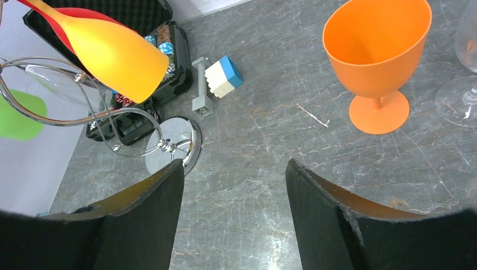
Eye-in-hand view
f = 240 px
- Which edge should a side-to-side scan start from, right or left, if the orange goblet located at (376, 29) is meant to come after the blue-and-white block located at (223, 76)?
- left
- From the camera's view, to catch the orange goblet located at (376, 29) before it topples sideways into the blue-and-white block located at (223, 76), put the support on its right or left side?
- left
